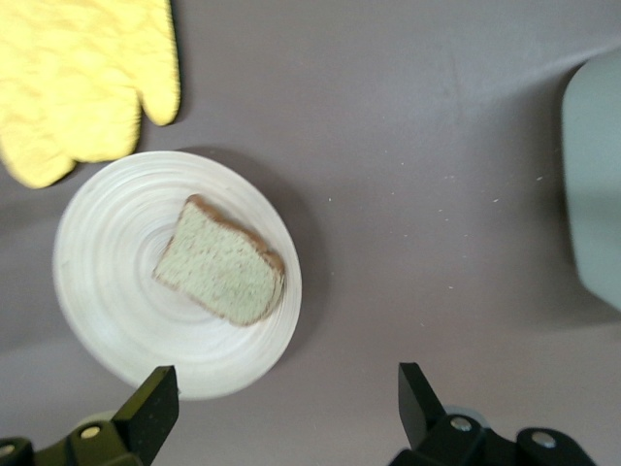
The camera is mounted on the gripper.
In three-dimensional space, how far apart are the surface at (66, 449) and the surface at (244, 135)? That's roughly 14.4 in.
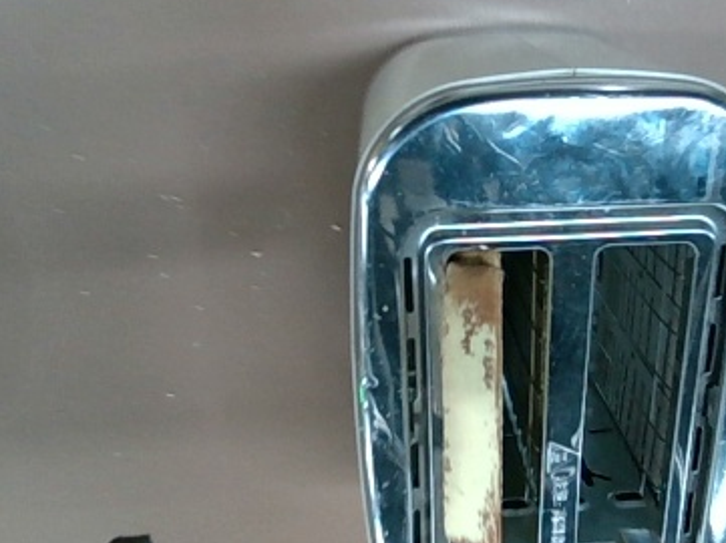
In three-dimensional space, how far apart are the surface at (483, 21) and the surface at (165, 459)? That's roughly 13.2 in.
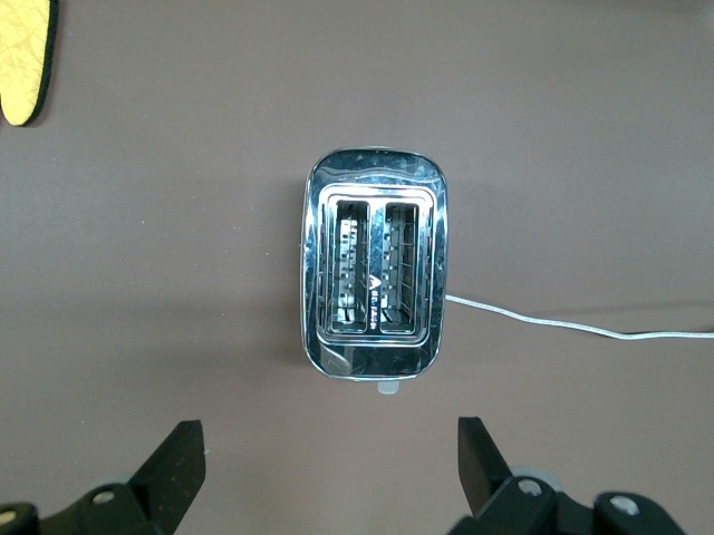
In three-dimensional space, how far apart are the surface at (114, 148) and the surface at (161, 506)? That's roughly 24.0 in.
